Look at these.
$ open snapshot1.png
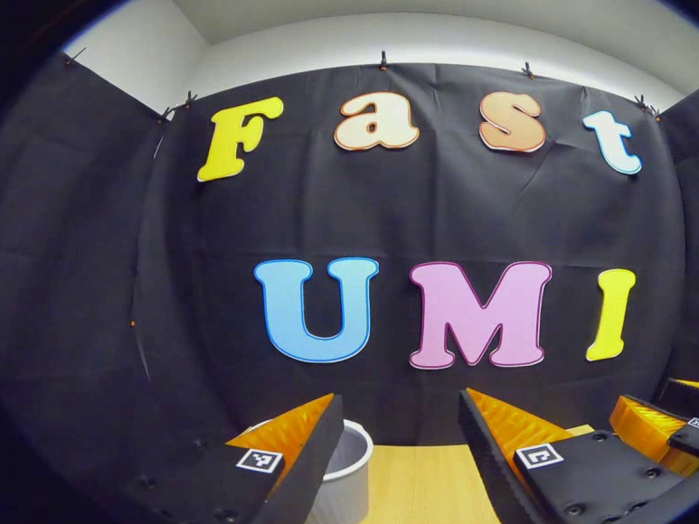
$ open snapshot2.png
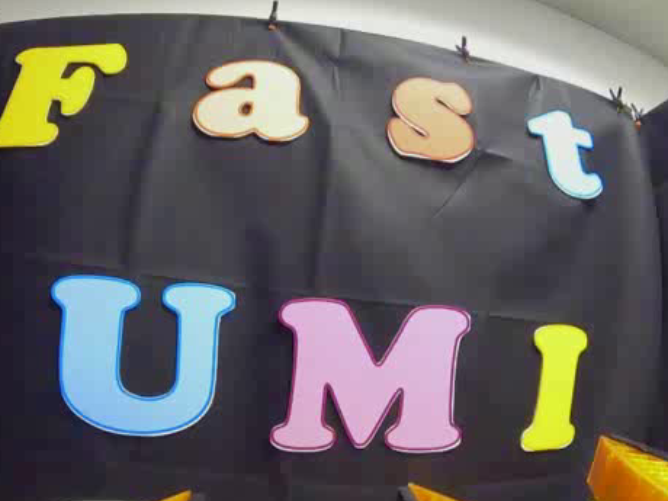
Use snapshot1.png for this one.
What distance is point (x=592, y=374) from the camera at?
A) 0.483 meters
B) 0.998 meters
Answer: A) 0.483 meters
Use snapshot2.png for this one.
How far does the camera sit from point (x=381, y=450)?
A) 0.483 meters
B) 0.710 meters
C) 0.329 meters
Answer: B) 0.710 meters
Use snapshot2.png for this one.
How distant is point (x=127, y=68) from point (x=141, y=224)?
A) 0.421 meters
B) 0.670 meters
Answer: A) 0.421 meters
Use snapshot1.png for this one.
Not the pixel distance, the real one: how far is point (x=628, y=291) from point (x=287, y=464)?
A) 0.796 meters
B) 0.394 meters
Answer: A) 0.796 meters
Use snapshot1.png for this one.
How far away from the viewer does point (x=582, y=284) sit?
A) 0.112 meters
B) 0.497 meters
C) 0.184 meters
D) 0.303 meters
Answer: B) 0.497 meters
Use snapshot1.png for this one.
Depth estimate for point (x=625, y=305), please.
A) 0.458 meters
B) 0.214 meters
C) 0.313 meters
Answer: A) 0.458 meters
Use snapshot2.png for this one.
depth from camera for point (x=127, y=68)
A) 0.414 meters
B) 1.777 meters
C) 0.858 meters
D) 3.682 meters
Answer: C) 0.858 meters
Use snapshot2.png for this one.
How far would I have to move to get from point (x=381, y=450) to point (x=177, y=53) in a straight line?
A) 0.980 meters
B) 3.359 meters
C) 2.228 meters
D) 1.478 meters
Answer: A) 0.980 meters
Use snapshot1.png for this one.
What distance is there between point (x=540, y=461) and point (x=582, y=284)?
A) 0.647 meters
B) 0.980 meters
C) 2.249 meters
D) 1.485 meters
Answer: A) 0.647 meters
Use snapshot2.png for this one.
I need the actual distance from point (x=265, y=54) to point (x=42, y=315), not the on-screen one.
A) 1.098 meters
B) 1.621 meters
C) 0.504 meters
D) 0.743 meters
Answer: D) 0.743 meters
